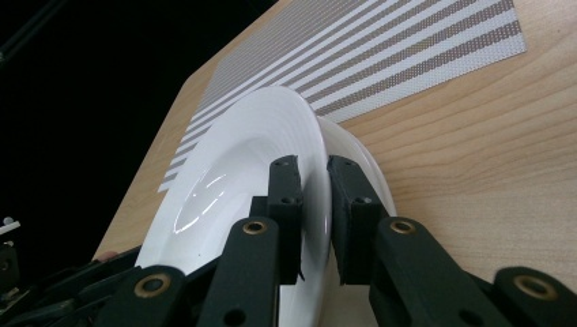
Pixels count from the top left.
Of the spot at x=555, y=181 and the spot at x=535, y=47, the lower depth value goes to the spot at x=555, y=181.
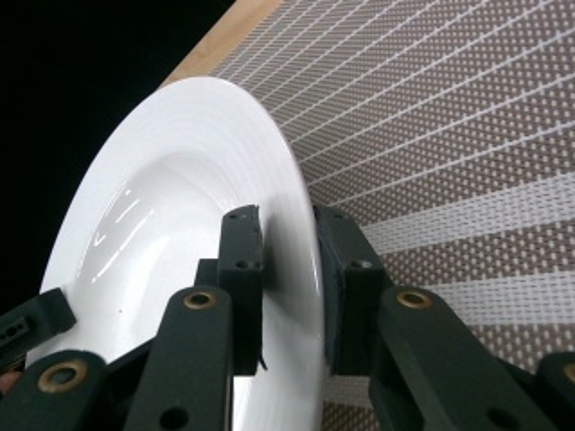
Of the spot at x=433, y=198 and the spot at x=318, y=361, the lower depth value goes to the spot at x=318, y=361.
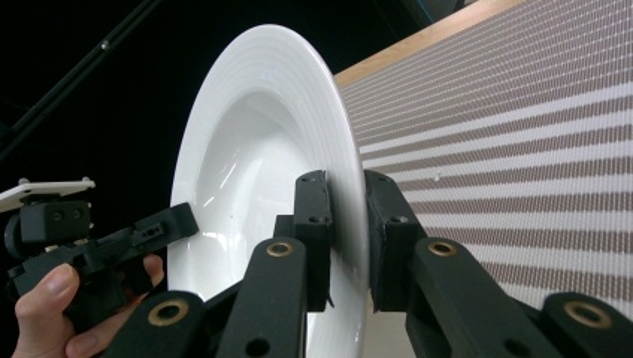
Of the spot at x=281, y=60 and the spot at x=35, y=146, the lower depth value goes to the spot at x=281, y=60.
